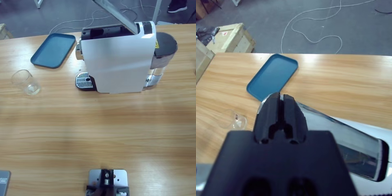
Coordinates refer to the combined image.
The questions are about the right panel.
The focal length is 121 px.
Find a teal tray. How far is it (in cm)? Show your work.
Pixel: (271, 76)
Edge pixels: (255, 97), (288, 57)
Apparent span = sqrt((288 - 255)**2 + (97 - 57)**2) = 52 px
Real span ~ 23.5 cm
Distance from the camera = focal length * real span / apparent span = 121 * 23.5 / 52 = 54.7 cm
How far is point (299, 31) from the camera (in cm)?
171.2
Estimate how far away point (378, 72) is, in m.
0.39
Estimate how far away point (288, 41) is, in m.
1.72
